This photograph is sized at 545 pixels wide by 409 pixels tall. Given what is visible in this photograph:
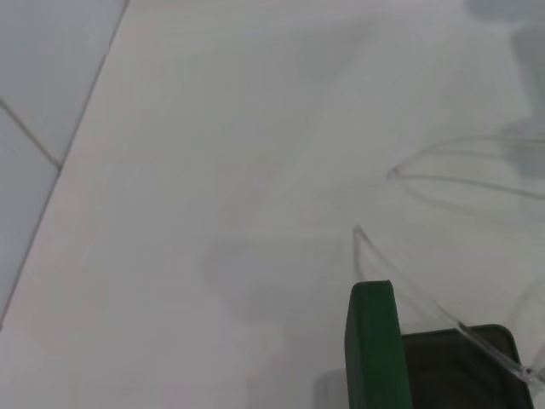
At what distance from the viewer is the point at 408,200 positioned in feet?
1.065

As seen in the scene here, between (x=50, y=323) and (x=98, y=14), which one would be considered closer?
(x=50, y=323)

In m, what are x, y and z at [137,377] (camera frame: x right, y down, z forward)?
(-0.075, 0.099, 0.302)

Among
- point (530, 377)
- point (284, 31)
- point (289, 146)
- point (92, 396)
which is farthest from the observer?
point (284, 31)

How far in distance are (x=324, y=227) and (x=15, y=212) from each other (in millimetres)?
213

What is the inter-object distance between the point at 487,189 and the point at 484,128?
0.161 ft

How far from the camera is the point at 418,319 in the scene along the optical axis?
0.921 feet

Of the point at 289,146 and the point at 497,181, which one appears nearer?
the point at 497,181

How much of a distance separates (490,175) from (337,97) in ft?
0.414

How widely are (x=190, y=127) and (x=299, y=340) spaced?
200 mm

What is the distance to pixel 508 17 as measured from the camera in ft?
1.291

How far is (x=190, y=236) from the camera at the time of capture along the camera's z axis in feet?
1.150

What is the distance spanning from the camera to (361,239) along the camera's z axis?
1.040ft

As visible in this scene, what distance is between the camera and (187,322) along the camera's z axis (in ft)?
1.032

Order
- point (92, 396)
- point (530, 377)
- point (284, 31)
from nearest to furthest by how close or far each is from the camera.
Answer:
point (530, 377) → point (92, 396) → point (284, 31)

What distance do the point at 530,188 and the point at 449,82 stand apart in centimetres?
10.3

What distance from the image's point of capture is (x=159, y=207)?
37.2 cm

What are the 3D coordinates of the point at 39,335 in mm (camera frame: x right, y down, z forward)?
(-145, 82, 336)

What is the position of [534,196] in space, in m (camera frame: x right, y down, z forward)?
(0.156, -0.006, 0.305)

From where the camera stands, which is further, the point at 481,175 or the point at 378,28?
the point at 378,28

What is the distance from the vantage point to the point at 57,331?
1.096 ft

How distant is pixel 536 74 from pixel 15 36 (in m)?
0.359

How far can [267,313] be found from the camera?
0.304 m
